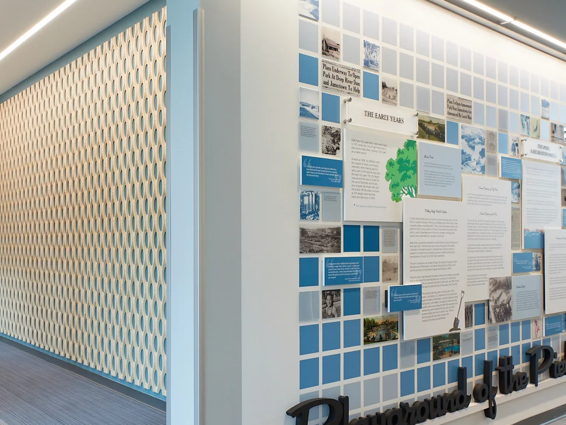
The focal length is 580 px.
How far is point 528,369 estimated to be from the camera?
4.42 m

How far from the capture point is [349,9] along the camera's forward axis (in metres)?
3.19

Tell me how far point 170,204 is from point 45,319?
4699 millimetres

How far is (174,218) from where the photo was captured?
100 inches

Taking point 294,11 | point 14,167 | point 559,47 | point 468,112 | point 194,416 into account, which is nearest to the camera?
point 194,416

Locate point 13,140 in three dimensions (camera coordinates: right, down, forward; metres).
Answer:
(-3.60, -0.97, 7.28)

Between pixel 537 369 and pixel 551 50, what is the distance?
231 centimetres

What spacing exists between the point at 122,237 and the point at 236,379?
3026mm

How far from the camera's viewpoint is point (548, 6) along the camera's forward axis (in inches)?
183

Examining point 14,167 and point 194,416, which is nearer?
point 194,416

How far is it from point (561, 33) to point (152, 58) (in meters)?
3.11

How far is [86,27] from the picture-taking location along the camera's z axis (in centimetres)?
545

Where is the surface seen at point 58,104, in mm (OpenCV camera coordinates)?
(-2565, -1233, 6307)

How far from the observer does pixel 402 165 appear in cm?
338

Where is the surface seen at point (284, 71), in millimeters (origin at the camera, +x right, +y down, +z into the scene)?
(-16, -658, 2812)

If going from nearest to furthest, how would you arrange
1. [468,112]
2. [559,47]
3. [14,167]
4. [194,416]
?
[194,416], [468,112], [559,47], [14,167]

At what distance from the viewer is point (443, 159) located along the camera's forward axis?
3687 mm

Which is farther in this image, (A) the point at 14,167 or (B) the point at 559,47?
(A) the point at 14,167

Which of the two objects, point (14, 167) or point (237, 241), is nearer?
point (237, 241)

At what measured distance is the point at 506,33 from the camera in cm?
436

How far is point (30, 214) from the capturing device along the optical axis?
6840 millimetres

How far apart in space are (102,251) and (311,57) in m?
3.38

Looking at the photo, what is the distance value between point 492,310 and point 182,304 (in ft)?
7.64
